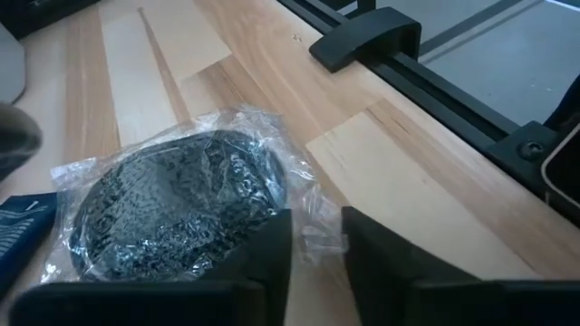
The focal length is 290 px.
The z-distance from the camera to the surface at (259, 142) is 11.4 centimeters.
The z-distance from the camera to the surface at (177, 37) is 20.0 centimeters.
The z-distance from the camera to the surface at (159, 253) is 9.9 centimeters.
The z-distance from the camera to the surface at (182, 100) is 15.7 centimeters.
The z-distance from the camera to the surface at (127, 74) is 18.7 centimeters.
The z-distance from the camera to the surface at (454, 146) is 10.4 centimeters.
